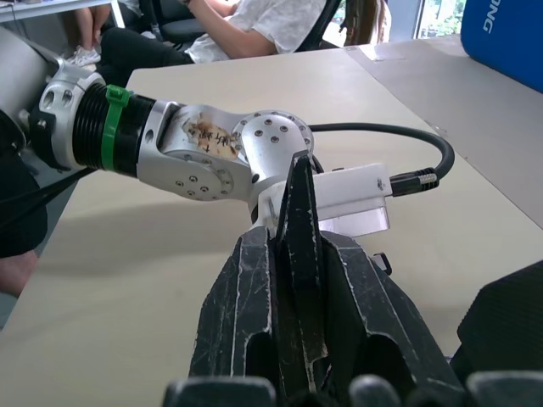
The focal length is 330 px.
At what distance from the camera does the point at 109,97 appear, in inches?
7.9 in

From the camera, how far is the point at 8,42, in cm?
19.2 cm

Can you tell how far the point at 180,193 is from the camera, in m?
0.234 m

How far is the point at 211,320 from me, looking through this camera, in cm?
6.1 cm

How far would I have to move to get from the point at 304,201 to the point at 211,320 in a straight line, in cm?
3.5 cm

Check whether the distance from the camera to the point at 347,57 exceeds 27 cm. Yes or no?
yes

